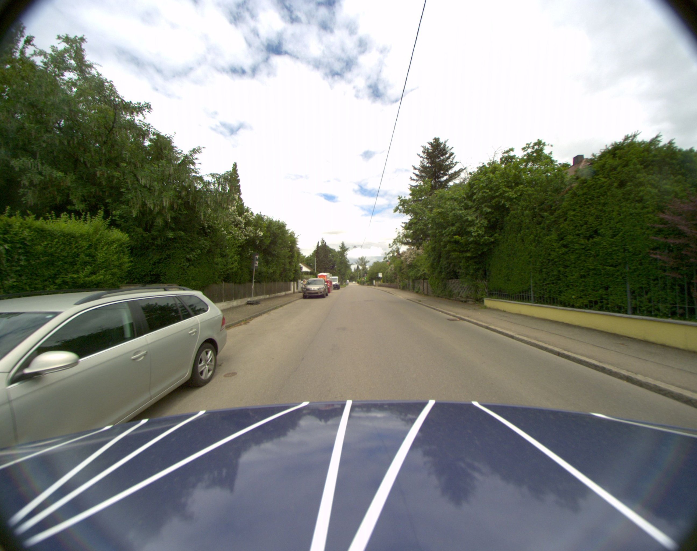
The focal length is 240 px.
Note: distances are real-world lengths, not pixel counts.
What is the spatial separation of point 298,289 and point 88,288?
22.0 meters

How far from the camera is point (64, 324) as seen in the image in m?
2.14

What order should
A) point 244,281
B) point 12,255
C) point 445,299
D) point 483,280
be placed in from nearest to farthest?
point 12,255, point 483,280, point 244,281, point 445,299

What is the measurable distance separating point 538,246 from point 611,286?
2.57 metres

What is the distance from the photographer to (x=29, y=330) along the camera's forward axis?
2018 mm

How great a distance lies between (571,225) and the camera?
21.8 feet

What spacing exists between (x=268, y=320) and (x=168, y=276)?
376 cm

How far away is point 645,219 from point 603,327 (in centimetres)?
247

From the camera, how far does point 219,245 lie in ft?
33.2

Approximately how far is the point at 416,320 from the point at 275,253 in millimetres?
11158

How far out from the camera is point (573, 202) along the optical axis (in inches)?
263

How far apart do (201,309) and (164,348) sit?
1.15 m

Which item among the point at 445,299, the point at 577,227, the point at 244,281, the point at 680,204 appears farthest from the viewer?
the point at 445,299

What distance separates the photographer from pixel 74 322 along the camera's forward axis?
220 cm

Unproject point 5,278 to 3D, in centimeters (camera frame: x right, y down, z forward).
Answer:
(-586, 1, 416)

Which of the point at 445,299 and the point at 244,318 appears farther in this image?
the point at 445,299

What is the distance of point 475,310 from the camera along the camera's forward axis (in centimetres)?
1093

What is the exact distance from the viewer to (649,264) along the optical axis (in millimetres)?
4909

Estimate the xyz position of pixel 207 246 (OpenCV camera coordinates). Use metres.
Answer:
(-5.41, -1.19, 9.27)

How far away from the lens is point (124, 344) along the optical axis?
2.48 meters

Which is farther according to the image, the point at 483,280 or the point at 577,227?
the point at 483,280

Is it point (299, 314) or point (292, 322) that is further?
point (299, 314)

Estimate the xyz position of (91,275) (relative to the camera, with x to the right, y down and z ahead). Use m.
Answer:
(-5.77, -0.07, 5.47)
